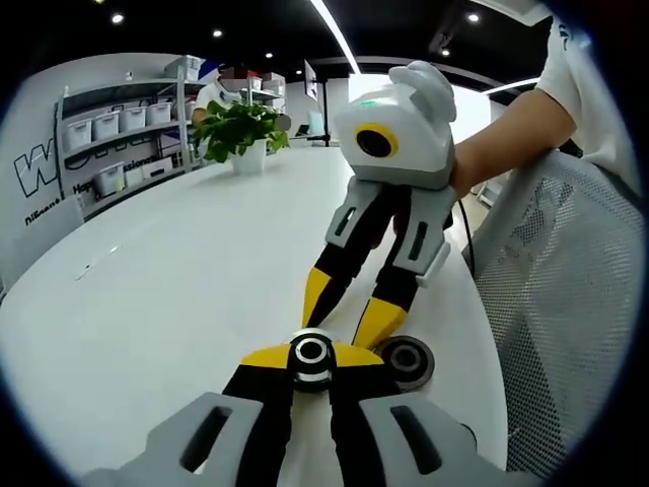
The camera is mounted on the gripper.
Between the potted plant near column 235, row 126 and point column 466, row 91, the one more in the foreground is the potted plant near column 235, row 126.
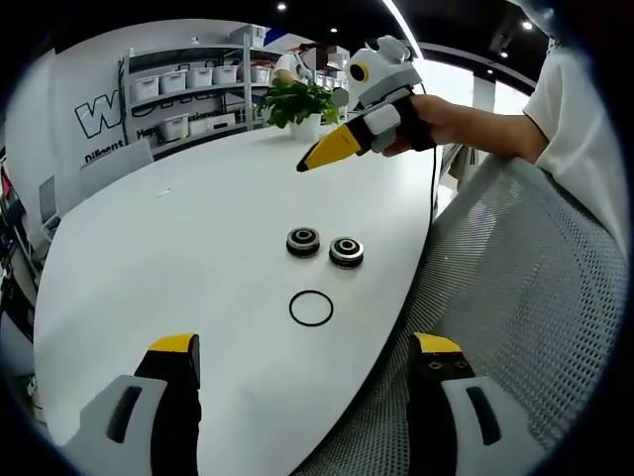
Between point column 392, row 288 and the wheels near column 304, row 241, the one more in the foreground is point column 392, row 288.
